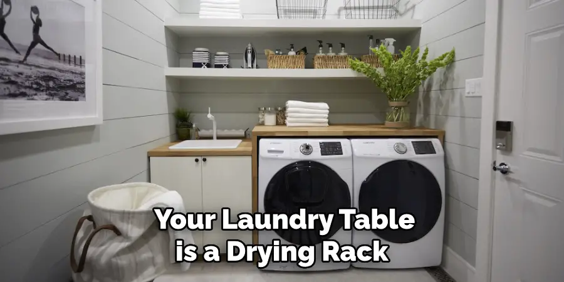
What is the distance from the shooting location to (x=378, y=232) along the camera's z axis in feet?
7.05

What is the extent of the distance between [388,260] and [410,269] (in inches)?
7.0

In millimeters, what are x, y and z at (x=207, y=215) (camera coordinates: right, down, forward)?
(-519, 519, 2283)

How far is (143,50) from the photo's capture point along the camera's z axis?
215 cm

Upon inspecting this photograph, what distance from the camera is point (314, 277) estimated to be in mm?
2135

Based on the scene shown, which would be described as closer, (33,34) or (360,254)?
(33,34)

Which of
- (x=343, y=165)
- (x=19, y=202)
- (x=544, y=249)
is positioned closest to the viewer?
(x=19, y=202)

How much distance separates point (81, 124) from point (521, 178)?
6.67 feet

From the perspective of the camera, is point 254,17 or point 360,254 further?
point 254,17

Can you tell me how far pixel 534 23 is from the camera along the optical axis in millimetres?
1470

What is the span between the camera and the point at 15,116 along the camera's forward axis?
1122mm

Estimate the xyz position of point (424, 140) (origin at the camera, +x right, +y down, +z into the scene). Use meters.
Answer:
(0.94, -0.01, 2.18)

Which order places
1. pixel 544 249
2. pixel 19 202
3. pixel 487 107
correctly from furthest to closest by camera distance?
1. pixel 487 107
2. pixel 544 249
3. pixel 19 202

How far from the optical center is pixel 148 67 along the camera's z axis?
2223mm

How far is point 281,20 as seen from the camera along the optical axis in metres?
2.54

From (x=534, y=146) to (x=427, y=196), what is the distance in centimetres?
75

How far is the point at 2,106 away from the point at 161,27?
156cm

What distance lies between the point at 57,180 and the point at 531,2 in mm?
2193

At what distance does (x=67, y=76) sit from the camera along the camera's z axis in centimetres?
138

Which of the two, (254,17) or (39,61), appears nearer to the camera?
(39,61)

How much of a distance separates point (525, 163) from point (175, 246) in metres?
1.61

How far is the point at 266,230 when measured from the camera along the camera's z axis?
2.17m

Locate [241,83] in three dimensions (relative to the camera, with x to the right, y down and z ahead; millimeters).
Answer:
(-354, -507, 2887)
